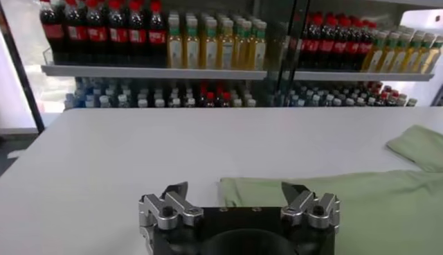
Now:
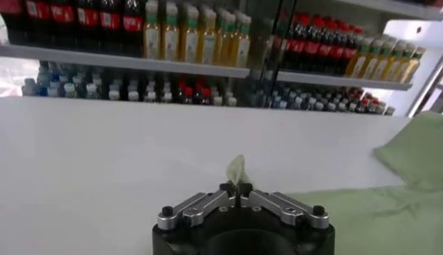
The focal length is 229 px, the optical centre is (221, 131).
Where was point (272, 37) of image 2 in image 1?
[287, 38]
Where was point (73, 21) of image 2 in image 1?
[106, 40]
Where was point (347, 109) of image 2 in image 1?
[366, 103]
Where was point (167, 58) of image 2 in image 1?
[189, 66]
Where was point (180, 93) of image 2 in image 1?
[202, 98]
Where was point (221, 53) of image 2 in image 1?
[239, 57]
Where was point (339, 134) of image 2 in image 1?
[358, 126]
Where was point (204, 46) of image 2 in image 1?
[223, 52]
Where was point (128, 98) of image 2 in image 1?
[155, 105]
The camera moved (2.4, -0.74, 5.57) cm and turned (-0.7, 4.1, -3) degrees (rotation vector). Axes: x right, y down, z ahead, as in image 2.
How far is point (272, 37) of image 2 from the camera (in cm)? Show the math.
Match in image 1: (287, 38)
Lens distortion: small
With the camera's turn undone = (287, 38) rotated by (0.7, -4.1, 3) degrees = (275, 40)
Disparity in x = 275 - 272 = 3 px, too small to triangulate
Depth by eye ≈ 84.6 cm
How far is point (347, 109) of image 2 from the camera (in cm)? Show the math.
Match in image 1: (366, 103)
Lens distortion: small
With the camera's turn undone = (366, 103) rotated by (0.7, -4.1, 3) degrees = (345, 108)
Disparity in x = 345 - 347 = -2 px, too small to triangulate
Depth by eye ≈ 123.7 cm
